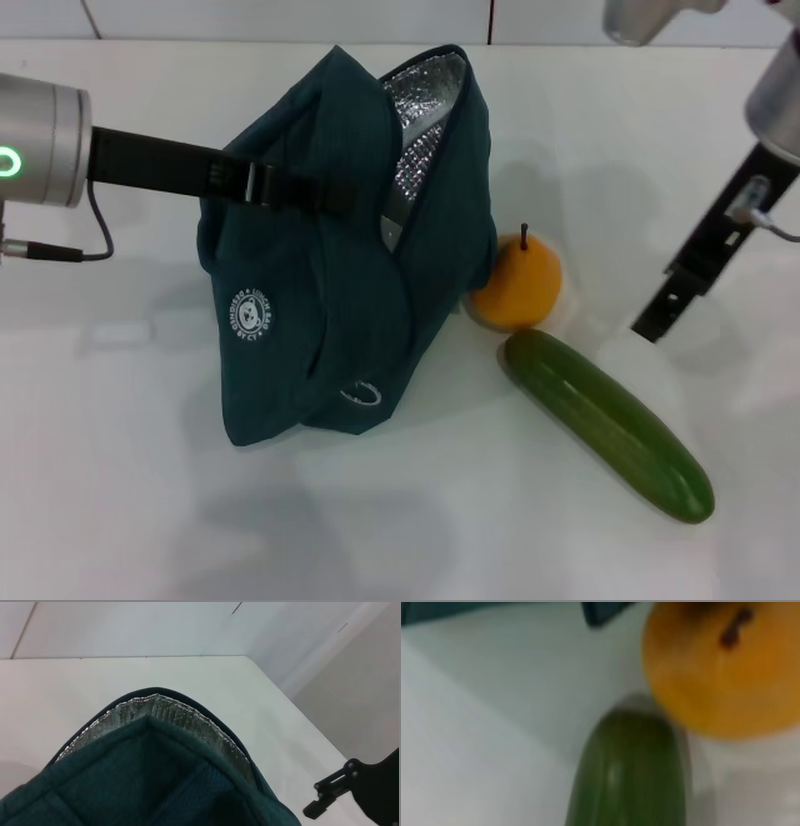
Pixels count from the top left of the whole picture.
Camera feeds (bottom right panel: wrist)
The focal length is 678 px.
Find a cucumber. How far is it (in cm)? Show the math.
Position in the image: (622, 801)
Edges: (570, 795), (686, 804)
Apparent size = √((686 − 570)² + (804 − 795)²) = 116 px
Physical size ≈ 4.5 cm
Distance from the camera = focal length × physical size / apparent size = 678 × 4.5 / 116 = 26.3 cm
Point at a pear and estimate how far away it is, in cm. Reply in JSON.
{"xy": [745, 640], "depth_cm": 23.5}
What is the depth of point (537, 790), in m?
0.307
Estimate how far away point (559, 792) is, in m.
0.306
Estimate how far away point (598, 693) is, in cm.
31.2
